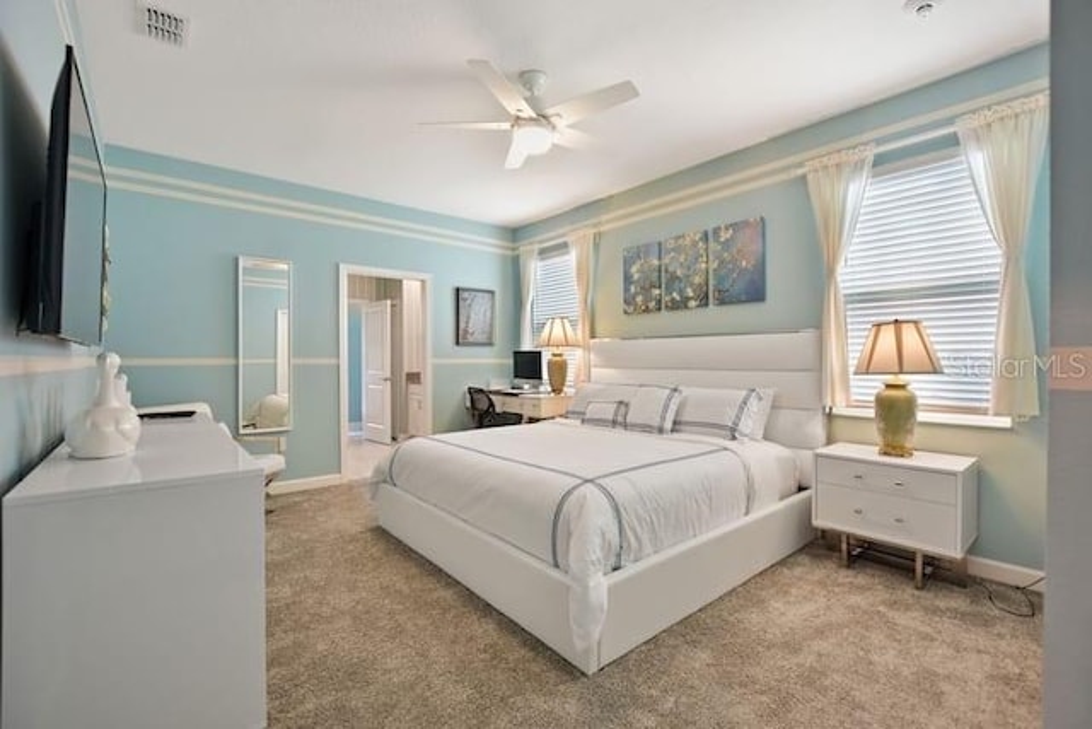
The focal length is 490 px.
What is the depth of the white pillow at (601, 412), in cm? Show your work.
Edge pixels: (584, 409), (627, 415)
Physical span ≈ 33.0 cm
Span in pixels = sqrt((627 - 584)^2 + (415 - 409)^2) = 43 px
Distance from the camera = focal length * physical span / span in pixels = 490 * 33.0 / 43 = 376.0 cm
